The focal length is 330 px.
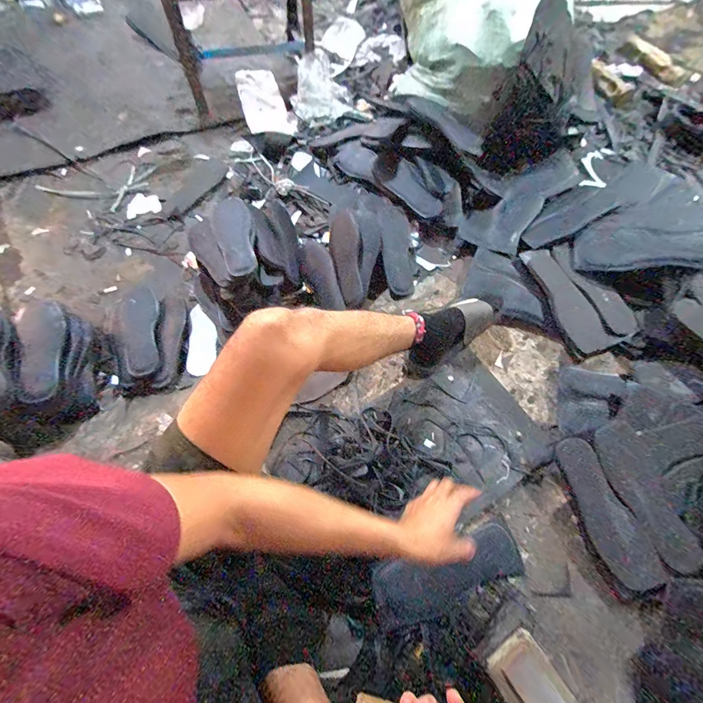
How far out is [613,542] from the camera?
0.585m

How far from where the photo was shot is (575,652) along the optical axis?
53.2 cm

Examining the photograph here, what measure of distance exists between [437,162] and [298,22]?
2.512 ft

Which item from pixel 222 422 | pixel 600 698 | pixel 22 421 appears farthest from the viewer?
pixel 22 421

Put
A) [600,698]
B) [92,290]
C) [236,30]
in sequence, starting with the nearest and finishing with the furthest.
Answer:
[600,698]
[92,290]
[236,30]

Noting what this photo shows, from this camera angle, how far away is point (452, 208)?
0.895 m

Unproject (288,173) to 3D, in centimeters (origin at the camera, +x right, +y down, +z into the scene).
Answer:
(-19.4, -54.4, 100.1)

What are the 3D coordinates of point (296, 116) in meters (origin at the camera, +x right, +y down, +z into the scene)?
(-0.180, -0.776, 1.082)

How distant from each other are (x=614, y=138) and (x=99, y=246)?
1.559 metres

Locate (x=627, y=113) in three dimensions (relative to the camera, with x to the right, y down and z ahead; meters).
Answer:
(0.882, -0.761, 1.049)

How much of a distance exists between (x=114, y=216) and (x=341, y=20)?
4.032 feet

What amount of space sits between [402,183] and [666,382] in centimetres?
78.9

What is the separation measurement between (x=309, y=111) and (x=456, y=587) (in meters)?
1.355

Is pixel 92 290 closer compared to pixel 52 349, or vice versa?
pixel 52 349

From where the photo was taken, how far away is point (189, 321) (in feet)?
2.659

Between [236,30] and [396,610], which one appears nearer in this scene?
[396,610]

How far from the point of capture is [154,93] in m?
1.183

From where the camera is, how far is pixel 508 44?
32.40 inches

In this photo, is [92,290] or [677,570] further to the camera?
[92,290]

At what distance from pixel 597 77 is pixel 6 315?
1748 millimetres

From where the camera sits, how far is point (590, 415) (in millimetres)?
696

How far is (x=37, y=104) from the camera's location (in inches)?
43.52

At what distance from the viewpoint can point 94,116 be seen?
3.769 ft
